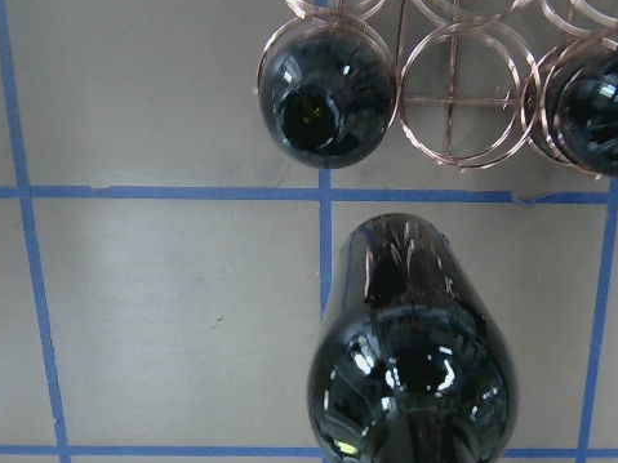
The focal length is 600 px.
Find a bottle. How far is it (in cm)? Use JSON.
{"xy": [324, 121], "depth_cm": 23.0}
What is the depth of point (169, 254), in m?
0.502
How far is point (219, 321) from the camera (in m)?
0.520
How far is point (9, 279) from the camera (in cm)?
50.7
